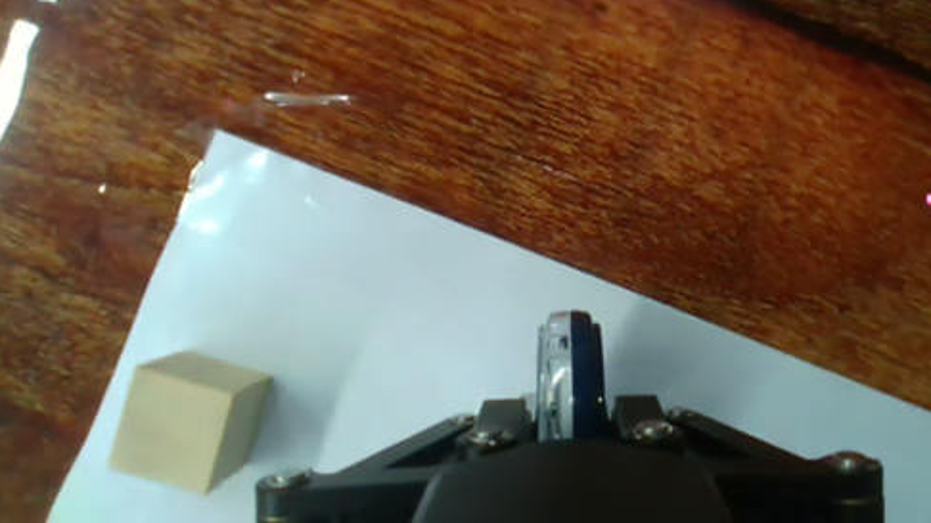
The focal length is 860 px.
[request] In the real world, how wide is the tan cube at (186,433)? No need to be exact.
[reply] 4 centimetres
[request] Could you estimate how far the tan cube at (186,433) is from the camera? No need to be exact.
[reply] 25 centimetres
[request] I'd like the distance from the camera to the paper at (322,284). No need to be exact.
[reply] 28 centimetres
